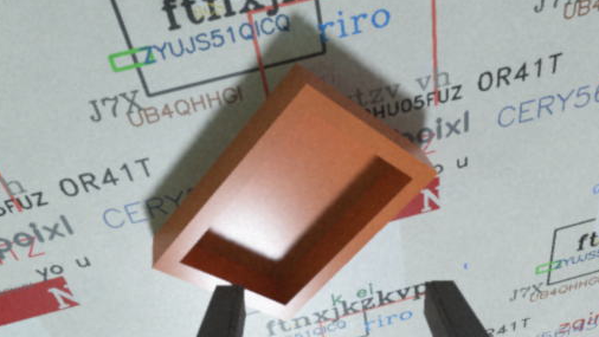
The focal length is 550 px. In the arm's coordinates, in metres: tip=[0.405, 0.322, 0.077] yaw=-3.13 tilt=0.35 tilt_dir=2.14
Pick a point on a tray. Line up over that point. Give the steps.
Tray: at (291, 198)
Where the gripper would land: (291, 167)
Error right in the image ~ 0.000 m
Error up in the image ~ -0.016 m
Image right, in the arm's axes = (cos(yaw), sin(yaw)) = (cos(-3.13), sin(-3.13)) = (-1.000, -0.012)
Image up, in the arm's axes = (-sin(yaw), cos(yaw)) = (0.012, -1.000)
Move = error right * image right + error up * image up = 0.000 * (-1.000, -0.012) + (-0.016) * (0.012, -1.000) = (0.000, 0.016) m
Goal = tip + move = (0.405, 0.322) + (0.000, 0.016) = (0.405, 0.338) m
Length of the move = sqrt(0.000**2 + 0.016**2) = 0.016 m
Already lined up (within 0.02 m)? 0.016 < 0.02, so yes
